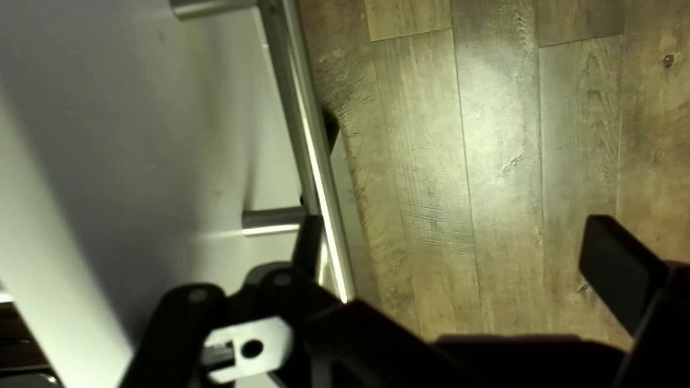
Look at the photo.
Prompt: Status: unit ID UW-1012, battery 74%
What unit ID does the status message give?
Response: UW-1012

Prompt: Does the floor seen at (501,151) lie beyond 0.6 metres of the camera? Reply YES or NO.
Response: YES

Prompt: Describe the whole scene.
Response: A black gripper is next to a metal bar handle fixed to a pale, smooth panel. Beyond the panel is a wood-look plank surface with a bright patch of light on it. The picture is dim around the edges and slightly blurry in places.

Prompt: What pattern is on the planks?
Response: They have a wood-grain pattern with a few dark knots.

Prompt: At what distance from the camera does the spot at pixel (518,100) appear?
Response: 0.898 metres

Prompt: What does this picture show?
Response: It shows a dark gripper close to a shiny bar handle on a pale panel, with wood-look planks beside it.

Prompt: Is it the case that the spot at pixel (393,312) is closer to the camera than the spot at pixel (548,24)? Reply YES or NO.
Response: NO

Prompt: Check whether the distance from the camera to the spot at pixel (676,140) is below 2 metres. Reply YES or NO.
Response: YES

